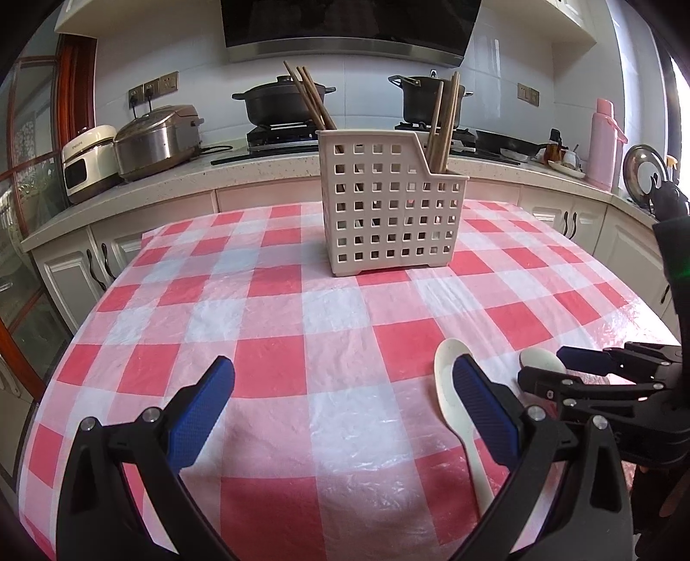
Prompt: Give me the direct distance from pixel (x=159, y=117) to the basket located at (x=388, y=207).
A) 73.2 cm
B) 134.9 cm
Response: A)

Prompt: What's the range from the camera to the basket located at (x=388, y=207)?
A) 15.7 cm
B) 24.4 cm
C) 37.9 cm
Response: B)

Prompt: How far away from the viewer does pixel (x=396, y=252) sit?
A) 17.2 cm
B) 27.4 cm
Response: B)

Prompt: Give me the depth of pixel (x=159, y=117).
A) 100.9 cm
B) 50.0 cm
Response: B)

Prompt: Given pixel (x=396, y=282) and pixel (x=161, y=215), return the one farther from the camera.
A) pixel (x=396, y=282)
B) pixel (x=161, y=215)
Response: B)

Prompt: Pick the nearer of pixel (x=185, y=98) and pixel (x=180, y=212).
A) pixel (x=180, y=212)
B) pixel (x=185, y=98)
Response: A)

